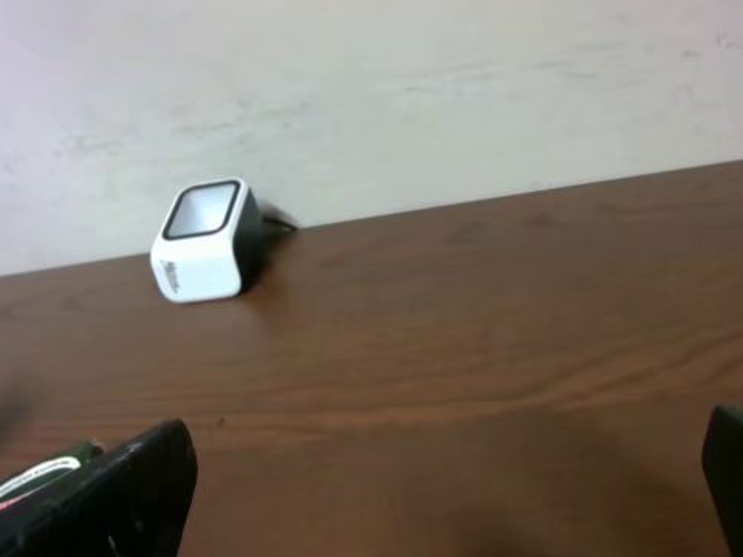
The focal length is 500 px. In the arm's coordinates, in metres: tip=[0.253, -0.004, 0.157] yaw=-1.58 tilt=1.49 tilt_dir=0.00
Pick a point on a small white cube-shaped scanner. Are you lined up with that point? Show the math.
Small white cube-shaped scanner: at (206, 252)
Where the gripper would land if lowered vertically: below the picture
Offset right in the picture ≈ -0.241 m
Offset up in the picture ≈ 0.360 m
Picture right, in the arm's axes = (cos(yaw), sin(yaw)) = (cos(-1.58), sin(-1.58)) = (-0.009, -1.000)
Picture up, in the arm's axes = (-sin(yaw), cos(yaw)) = (1.000, -0.009)
Move = offset right × picture right + offset up × picture up = -0.241 × (-0.009, -1.000) + 0.360 × (1.000, -0.009) = (0.362, 0.238) m
New position = tip + move = (0.253, -0.004) + (0.362, 0.238) = (0.615, 0.234) m
Length of the move = √(0.362² + 0.238²) = 0.433 m
Lined up (within 0.02 m)? 0.433 ≥ 0.02, so no
